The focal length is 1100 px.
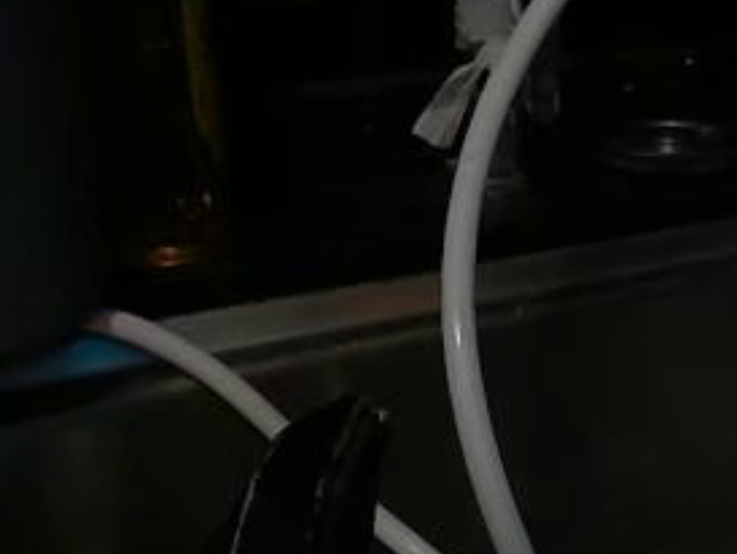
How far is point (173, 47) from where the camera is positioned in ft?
1.415

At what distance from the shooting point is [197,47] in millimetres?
439

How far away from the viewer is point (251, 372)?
0.439m

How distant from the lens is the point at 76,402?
1.375ft

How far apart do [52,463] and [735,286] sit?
30.0 cm

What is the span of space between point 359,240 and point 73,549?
0.173m

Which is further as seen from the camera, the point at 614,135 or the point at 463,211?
the point at 614,135

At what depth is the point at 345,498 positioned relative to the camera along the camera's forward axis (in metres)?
0.090

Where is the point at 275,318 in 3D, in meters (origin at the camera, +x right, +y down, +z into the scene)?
(-0.037, 0.017, 0.450)

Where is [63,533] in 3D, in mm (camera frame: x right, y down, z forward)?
(-105, 89, 393)

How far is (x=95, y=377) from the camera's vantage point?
1.403 feet

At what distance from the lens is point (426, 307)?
0.463 metres

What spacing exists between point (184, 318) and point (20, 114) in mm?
106

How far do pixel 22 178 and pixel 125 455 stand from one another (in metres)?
0.109

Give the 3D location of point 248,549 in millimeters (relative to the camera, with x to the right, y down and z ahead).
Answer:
(-9, 20, 81)

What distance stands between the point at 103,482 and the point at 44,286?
7.5cm

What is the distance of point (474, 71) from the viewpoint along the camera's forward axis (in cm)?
48.0

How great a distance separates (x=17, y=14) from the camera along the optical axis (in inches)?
14.19

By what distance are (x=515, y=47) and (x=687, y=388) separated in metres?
0.207
